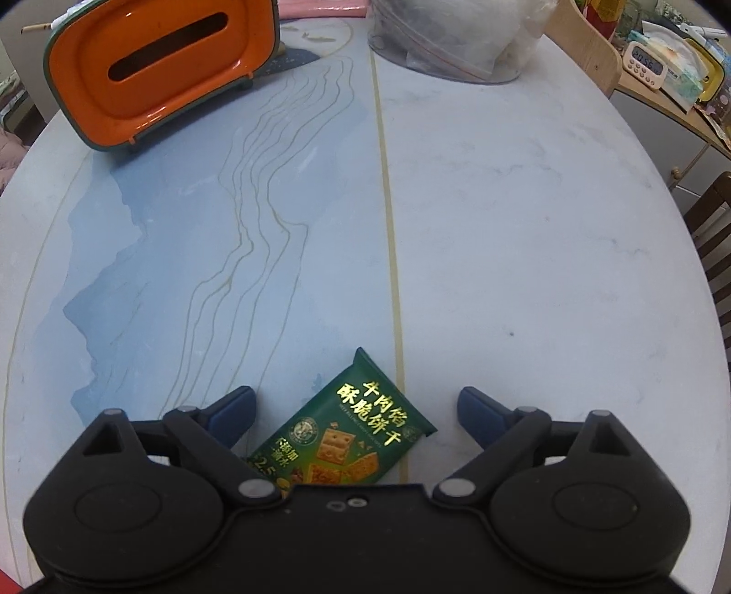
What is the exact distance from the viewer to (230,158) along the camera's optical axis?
21.5cm

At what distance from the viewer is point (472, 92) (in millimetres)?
257

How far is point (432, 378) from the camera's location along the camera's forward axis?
6.36 inches

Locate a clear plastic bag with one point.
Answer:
(448, 36)

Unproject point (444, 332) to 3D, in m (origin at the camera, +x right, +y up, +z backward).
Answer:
(0.044, -0.011, -0.170)

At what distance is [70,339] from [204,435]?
17.5cm

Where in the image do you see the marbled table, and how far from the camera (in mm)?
[502, 228], 196 mm

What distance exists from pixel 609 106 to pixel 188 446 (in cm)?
50.3

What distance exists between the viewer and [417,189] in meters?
0.205

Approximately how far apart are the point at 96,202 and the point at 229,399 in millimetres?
221

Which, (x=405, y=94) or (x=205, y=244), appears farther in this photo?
(x=405, y=94)

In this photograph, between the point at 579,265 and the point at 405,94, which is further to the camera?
the point at 405,94

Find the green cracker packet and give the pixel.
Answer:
[346, 438]

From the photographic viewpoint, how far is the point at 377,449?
138 millimetres

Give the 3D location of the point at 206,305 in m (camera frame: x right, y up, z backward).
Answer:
(-0.083, 0.003, -0.173)

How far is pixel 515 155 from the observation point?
0.733ft

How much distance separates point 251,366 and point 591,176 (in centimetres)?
29.3

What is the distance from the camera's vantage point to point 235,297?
17.5 cm

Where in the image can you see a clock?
(644, 60)

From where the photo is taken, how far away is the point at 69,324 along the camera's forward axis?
6.53 inches

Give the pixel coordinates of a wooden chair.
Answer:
[697,212]
